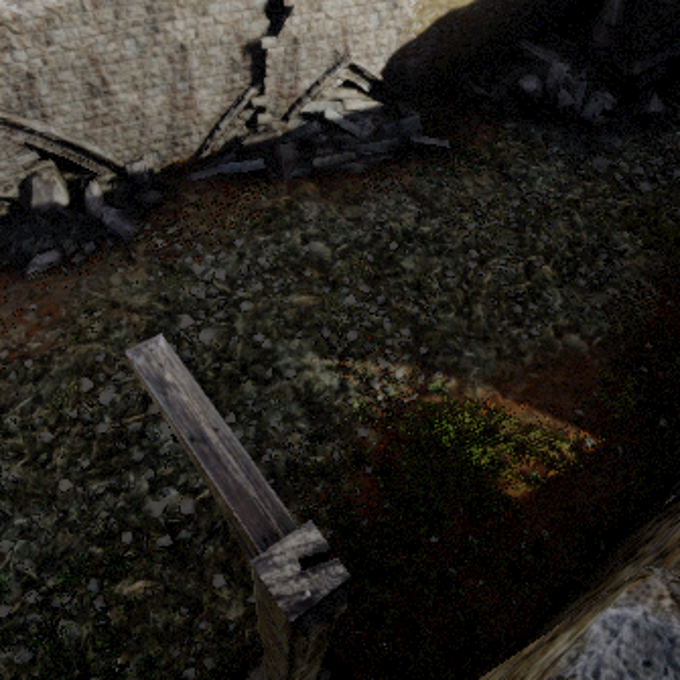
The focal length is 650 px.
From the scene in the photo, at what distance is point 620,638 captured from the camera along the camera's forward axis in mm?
1118

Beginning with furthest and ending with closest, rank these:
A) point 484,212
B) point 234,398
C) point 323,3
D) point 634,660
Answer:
point 484,212, point 323,3, point 234,398, point 634,660

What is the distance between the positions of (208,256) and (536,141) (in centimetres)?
597

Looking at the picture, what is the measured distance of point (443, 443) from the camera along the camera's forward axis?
7495 millimetres

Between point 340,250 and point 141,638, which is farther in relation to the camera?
point 340,250

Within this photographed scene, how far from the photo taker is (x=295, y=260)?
9.45m

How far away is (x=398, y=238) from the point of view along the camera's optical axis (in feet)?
31.8

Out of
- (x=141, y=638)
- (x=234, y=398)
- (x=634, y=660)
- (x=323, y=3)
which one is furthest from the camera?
(x=323, y=3)

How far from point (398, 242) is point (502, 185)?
7.10ft

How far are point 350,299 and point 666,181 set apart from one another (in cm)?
602

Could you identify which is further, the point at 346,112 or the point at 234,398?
the point at 346,112

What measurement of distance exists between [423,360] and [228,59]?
207 inches

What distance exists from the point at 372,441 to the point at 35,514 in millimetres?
3746

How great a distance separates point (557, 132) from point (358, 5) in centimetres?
412

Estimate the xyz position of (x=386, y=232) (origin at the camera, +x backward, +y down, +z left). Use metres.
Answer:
(-9.74, -1.69, -0.76)

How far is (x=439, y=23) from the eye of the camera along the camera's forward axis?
10.2 meters

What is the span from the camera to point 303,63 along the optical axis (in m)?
9.76

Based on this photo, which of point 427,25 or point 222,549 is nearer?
point 222,549

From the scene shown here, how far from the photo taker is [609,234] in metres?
9.84

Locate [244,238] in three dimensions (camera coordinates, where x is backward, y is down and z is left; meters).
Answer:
(-9.64, -1.55, 1.34)

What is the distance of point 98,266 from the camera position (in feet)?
30.8

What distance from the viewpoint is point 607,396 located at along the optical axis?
8376 mm

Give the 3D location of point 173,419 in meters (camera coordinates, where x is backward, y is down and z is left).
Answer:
(-3.18, 0.34, 0.75)
